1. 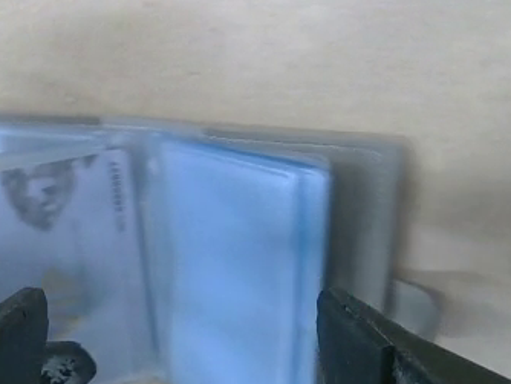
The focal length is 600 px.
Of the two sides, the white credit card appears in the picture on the left.
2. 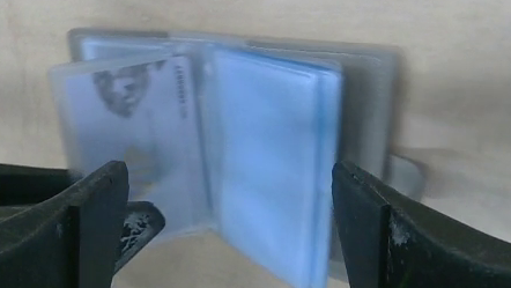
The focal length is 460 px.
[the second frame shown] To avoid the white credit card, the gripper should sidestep right.
